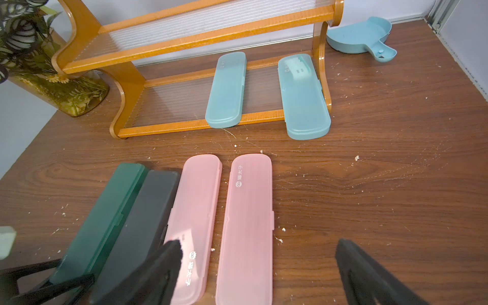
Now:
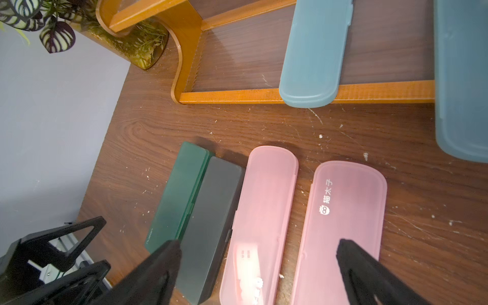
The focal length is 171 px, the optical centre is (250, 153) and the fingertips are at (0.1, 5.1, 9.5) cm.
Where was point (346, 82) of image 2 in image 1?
[245, 112]
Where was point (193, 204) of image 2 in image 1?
[125, 214]
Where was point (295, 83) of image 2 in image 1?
[215, 113]
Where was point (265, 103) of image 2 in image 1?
[197, 129]
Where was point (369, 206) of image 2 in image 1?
[264, 175]
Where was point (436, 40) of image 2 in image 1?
[280, 92]
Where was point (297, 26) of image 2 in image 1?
[215, 84]
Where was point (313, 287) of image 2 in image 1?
[234, 239]
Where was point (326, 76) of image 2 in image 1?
[233, 108]
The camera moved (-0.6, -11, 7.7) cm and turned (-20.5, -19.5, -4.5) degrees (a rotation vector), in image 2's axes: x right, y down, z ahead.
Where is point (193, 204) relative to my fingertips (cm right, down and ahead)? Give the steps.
Match in image 1: (125, 214)
Lens distortion: small
Without the rotation = (125, 214) rotated by (20.5, 19.5, 4.5) degrees = (201, 140)
Shift in y = 140 − 204 = -64 px
Pixels from centre = 140 − 153 = -13 px
Depth = (focal length × move down − pixels from centre × move ahead) ÷ shift = (171 × (-11) − (-13) × 7.7) ÷ (-64) = (-1881 − (-100.1)) ÷ (-64) = -1780.9 ÷ (-64) = 27.8 cm
Right of the camera ≈ -9.3 cm
Down from the camera ≈ 7.8 cm
From the fingertips = (right, down, depth) − fingertips = (-9.3, 7.8, 27.8) − (0.1, 5.1, 9.5) = (-9.4, 2.7, 18.3) cm
Would closing now pinch that exact spot? no
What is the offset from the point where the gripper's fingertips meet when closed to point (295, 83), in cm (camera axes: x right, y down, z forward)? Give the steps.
Match in image 1: (215, 113)
Lens distortion: small
Without the rotation = (215, 113) rotated by (20.5, 19.5, 4.5) degrees = (280, 39)
Shift in y = 39 − 83 = -44 px
Pixels from centre = 39 − 153 = -114 px
Depth = (focal length × move down − pixels from centre × move ahead) ÷ shift = (171 × (-11) − (-114) × 7.7) ÷ (-44) = (-1881 − (-877.8)) ÷ (-44) = -1003.2 ÷ (-44) = 22.8 cm
Right of the camera ≈ 5.9 cm
Down from the camera ≈ -8.6 cm
From the fingertips = (right, down, depth) − fingertips = (5.9, -8.6, 22.8) − (0.1, 5.1, 9.5) = (5.8, -13.7, 13.3) cm
Would closing now pinch that exact spot? no
